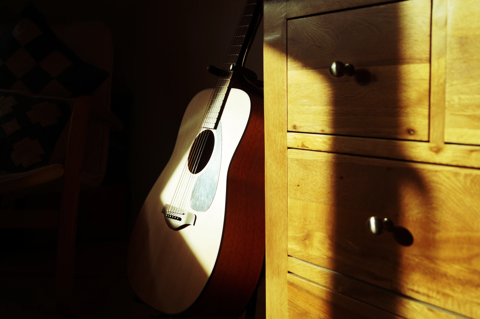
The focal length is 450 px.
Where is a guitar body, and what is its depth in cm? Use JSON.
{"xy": [206, 214], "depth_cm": 99.7}
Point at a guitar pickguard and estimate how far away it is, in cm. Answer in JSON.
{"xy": [208, 178], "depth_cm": 102.9}
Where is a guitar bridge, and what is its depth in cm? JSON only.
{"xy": [178, 217], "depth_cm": 104.1}
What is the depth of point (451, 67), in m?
0.620
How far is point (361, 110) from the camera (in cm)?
69.0
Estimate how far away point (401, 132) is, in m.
0.659
